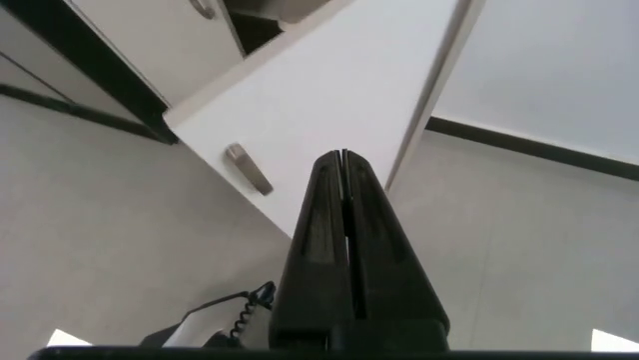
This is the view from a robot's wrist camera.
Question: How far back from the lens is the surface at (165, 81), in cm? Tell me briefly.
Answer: Seen from the camera, the surface at (165, 81) lies at a depth of 72.0cm.

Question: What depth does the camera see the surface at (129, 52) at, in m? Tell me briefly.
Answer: Measured from the camera, the surface at (129, 52) is 0.626m away.

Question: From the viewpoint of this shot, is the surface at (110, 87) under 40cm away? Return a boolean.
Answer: False

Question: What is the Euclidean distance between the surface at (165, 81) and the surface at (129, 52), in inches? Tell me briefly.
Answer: A straight line from the surface at (165, 81) to the surface at (129, 52) would be 4.0in long.

